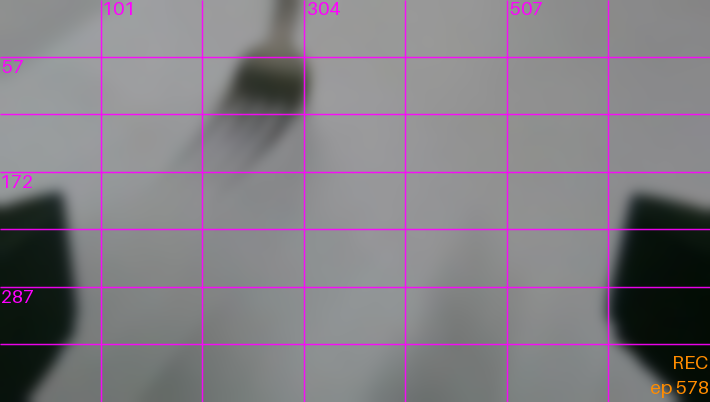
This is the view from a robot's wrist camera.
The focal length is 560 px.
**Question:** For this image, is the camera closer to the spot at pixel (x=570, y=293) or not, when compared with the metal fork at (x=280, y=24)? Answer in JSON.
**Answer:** {"estimate": true}

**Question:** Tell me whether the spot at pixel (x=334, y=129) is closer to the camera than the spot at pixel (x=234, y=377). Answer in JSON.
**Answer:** {"estimate": false}

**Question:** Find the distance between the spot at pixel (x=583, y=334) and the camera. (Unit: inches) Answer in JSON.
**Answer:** {"estimate_in": 5.8}

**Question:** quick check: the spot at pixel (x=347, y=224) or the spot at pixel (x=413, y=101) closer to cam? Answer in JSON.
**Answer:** {"estimate": "spot at pixel (x=347, y=224)"}

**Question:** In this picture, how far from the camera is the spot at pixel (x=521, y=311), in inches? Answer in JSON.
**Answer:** {"estimate_in": 5.8}

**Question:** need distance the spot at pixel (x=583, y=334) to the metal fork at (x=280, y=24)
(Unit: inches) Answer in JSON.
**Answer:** {"estimate_in": 5.3}

